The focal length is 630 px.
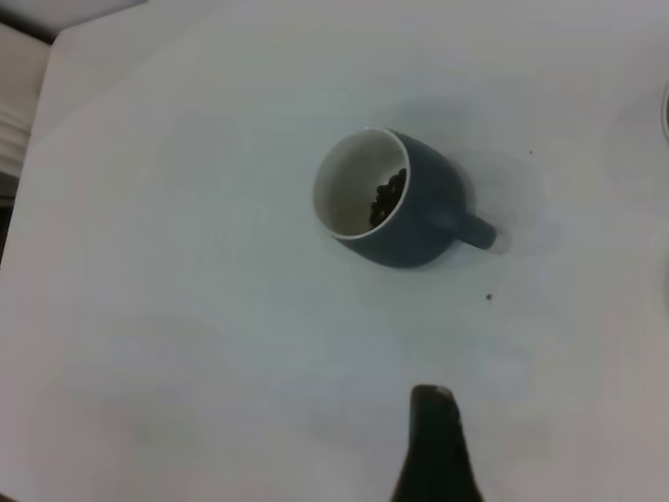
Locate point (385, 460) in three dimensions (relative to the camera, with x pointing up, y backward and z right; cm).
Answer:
(-14.5, -45.3, 4.0)

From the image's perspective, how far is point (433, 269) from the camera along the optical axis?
461 millimetres

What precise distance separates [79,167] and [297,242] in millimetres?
353

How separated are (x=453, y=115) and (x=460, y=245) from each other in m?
0.101

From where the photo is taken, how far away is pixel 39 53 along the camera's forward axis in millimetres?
835

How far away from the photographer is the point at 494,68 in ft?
1.534

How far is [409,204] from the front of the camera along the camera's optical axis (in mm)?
386

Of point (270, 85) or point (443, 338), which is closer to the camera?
point (443, 338)

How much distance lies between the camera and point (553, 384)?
39.8 centimetres

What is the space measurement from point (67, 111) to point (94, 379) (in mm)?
344

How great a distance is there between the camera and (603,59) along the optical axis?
1.389ft

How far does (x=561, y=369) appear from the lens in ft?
1.303

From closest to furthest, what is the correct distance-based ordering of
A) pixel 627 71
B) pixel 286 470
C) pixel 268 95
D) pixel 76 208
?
pixel 627 71, pixel 286 470, pixel 268 95, pixel 76 208

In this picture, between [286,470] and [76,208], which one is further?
[76,208]

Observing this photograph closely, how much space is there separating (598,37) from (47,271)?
0.624 metres

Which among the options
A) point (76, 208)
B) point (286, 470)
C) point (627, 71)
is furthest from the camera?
point (76, 208)

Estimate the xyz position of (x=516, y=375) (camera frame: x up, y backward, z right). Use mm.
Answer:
(-77, -412, 121)

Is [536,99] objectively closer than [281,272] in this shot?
Yes

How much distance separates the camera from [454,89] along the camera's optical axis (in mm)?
484

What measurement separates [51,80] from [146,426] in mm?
489

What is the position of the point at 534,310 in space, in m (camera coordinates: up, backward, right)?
(-0.035, -0.414, 0.133)

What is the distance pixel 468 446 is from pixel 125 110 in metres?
0.528

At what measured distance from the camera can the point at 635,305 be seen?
1.250 feet
